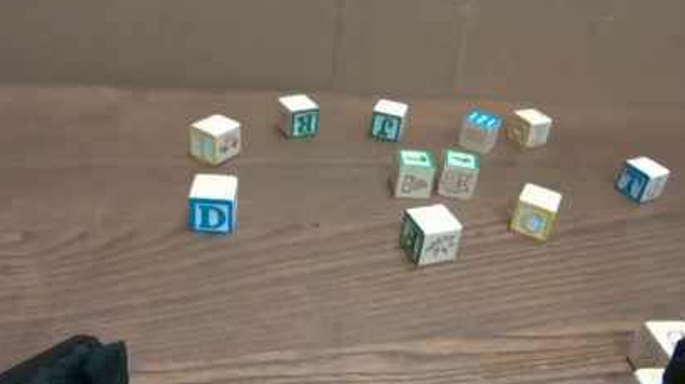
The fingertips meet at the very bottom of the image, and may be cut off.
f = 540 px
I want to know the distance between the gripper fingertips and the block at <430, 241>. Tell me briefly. 28.2 cm, roughly.
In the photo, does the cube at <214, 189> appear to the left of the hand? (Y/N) Y
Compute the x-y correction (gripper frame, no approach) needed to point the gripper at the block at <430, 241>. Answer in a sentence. It's 3.9 cm right and 13.2 cm down in the gripper's frame.
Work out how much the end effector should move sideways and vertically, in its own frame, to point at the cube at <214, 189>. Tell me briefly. It's 11.0 cm left and 10.1 cm down.
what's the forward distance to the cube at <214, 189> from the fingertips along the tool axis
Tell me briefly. It's 26.3 cm.
